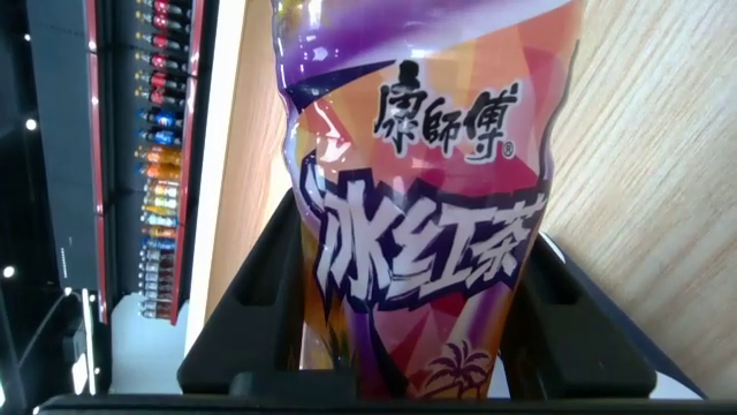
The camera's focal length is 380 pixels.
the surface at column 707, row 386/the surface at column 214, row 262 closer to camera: The surface at column 707, row 386.
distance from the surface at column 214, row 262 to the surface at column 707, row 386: 9.0 inches.
